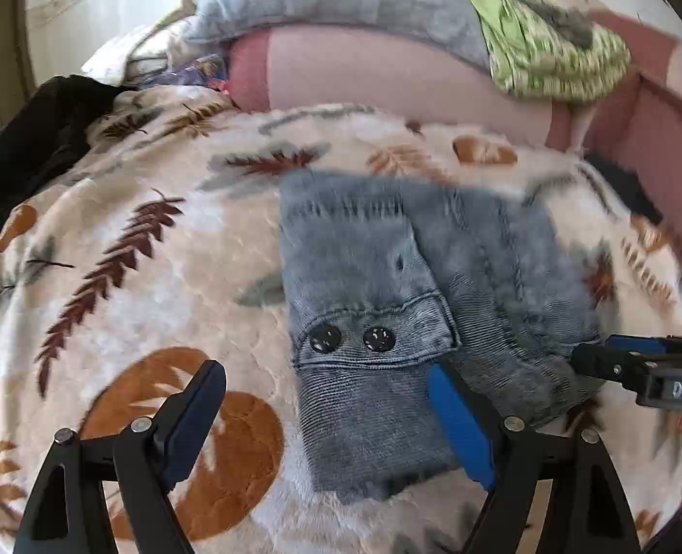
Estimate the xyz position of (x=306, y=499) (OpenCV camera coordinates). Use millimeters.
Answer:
(-15, 109, 116)

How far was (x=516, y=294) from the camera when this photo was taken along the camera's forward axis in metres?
0.165

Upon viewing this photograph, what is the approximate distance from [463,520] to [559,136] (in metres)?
0.781

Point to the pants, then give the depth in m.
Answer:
[422,300], 0.147 m

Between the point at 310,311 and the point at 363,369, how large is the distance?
0.038 metres

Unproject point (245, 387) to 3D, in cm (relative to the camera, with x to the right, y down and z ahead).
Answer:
(-5.3, 6.2, 15.4)

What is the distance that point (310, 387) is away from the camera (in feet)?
0.398

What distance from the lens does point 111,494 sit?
9.3 cm

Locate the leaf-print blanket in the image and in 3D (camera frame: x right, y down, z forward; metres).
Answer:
[141, 300], at (-0.147, 0.017, 0.184)

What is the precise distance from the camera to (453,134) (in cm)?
45.1

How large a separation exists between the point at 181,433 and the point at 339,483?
2.68 inches

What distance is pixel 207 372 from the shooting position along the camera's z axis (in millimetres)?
95

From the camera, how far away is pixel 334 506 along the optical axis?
11.4 centimetres

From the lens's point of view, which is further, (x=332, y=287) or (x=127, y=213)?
(x=127, y=213)

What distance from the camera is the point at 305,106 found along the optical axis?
19.69 inches

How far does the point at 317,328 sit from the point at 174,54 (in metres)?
0.640

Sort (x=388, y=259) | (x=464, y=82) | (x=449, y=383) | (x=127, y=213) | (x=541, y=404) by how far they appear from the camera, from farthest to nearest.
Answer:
(x=464, y=82)
(x=127, y=213)
(x=388, y=259)
(x=541, y=404)
(x=449, y=383)

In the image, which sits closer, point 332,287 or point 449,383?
point 449,383

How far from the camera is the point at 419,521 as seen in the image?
0.109 meters
